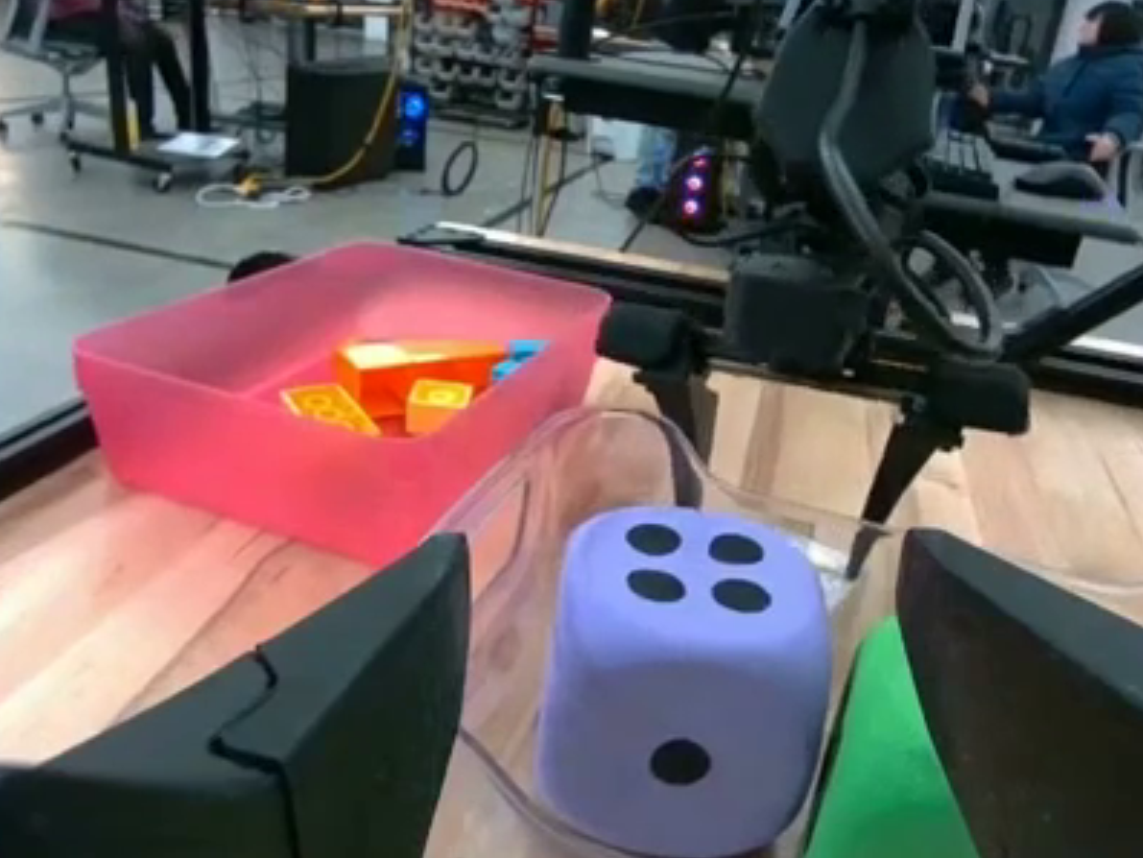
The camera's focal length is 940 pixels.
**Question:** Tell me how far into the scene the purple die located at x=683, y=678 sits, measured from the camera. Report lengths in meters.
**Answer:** The purple die located at x=683, y=678 sits about 0.261 m away.

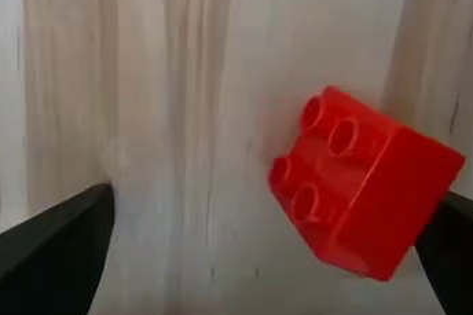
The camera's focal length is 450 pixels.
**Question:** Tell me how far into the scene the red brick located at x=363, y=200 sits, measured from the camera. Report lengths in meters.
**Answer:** The red brick located at x=363, y=200 sits about 0.080 m away.

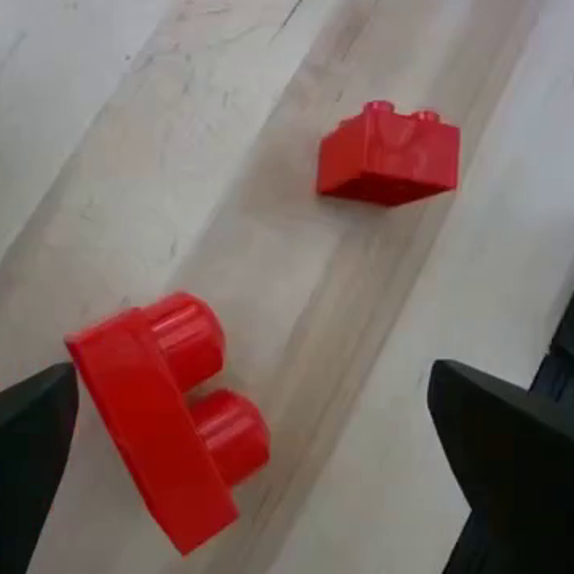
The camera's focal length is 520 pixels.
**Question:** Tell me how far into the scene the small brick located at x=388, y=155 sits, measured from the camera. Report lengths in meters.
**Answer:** The small brick located at x=388, y=155 sits about 0.144 m away.

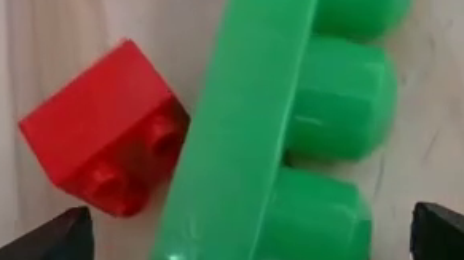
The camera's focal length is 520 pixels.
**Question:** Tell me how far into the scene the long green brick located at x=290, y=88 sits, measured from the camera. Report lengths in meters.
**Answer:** The long green brick located at x=290, y=88 sits about 0.103 m away.

